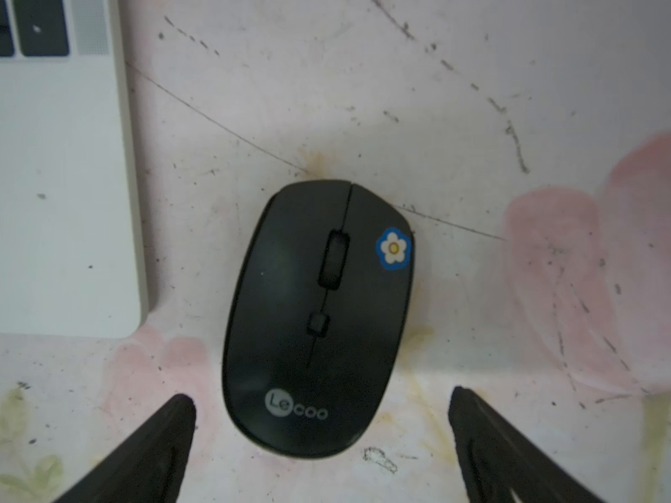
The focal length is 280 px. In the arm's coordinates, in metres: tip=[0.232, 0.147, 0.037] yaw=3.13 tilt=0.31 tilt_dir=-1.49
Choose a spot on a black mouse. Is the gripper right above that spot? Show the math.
Black mouse: pixel (321, 296)
Where the gripper would land: (321, 406)
Error right in the image ≈ 0.000 m
Error up in the image ≈ 0.036 m
Image right, in the arm's axes = (cos(yaw), sin(yaw)) = (cos(3.13), sin(3.13)) = (-1.000, 0.012)
Image up, in the arm's axes = (-sin(yaw), cos(yaw)) = (-0.012, -1.000)
Move = error right × image right + error up × image up = 0.000 × (-1.000, 0.012) + 0.036 × (-0.012, -1.000) = (0.000, -0.036) m
New position = tip + move = (0.232, 0.147) + (0.000, -0.036) = (0.232, 0.111) m
Distance to move = √(0.000² + (-0.036)²) = 0.036 m
Lined up (within 0.02 m)? 0.036 ≥ 0.02, so no
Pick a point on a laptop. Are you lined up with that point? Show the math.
Laptop: pixel (34, 263)
Where the gripper would land: (321, 406)
Error right in the image ≈ -0.110 m
Error up in the image ≈ 0.042 m
Image right, in the arm's axes = (cos(yaw), sin(yaw)) = (cos(3.13), sin(3.13)) = (-1.000, 0.012)
Image up, in the arm's axes = (-sin(yaw), cos(yaw)) = (-0.012, -1.000)
Move = error right × image right + error up × image up = -0.110 × (-1.000, 0.012) + 0.042 × (-0.012, -1.000) = (0.109, -0.043) m
New position = tip + move = (0.232, 0.147) + (0.109, -0.043) = (0.341, 0.104) m
Distance to move = √(0.109² + (-0.043)²) = 0.117 m
Lined up (within 0.02 m)? 0.117 ≥ 0.02, so no
